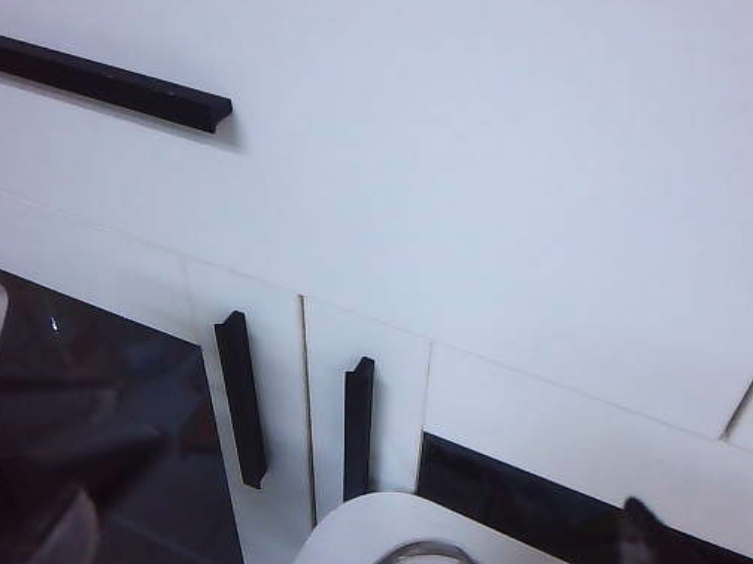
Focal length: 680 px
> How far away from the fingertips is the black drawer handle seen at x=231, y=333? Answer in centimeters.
Right now, the black drawer handle seen at x=231, y=333 is 27.3 centimeters from the gripper tips.
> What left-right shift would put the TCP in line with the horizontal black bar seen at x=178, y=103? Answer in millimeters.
I need to move sideways to line up with the horizontal black bar seen at x=178, y=103, and the move is 90 millimeters left.
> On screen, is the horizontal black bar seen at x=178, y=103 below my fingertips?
No.
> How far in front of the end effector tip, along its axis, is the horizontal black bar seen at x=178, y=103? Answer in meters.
Moving straight along its axis, the tool tip reaches the level of the horizontal black bar seen at x=178, y=103 after 0.194 meters.
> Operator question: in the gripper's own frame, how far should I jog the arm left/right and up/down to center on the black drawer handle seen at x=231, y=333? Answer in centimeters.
To line the gripper up with the black drawer handle seen at x=231, y=333 in its own frame, it should move 9.2 centimeters left and 14.4 centimeters down.
